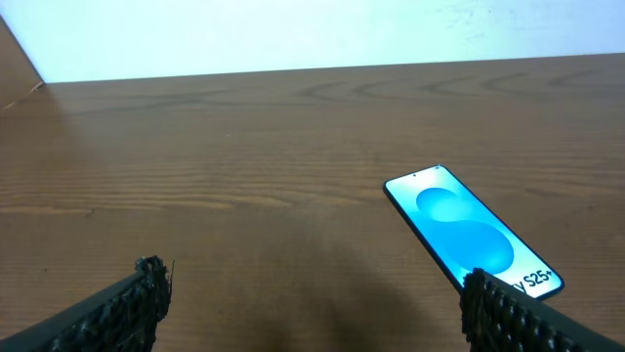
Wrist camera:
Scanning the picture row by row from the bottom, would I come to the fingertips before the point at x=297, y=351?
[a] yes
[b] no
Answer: b
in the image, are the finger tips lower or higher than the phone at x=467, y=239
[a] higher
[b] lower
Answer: b
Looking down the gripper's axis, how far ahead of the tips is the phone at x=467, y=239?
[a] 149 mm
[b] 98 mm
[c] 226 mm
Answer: a
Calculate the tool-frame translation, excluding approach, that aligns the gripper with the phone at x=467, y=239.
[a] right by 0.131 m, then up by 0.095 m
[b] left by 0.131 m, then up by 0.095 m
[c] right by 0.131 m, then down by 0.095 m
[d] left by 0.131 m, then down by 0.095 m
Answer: c
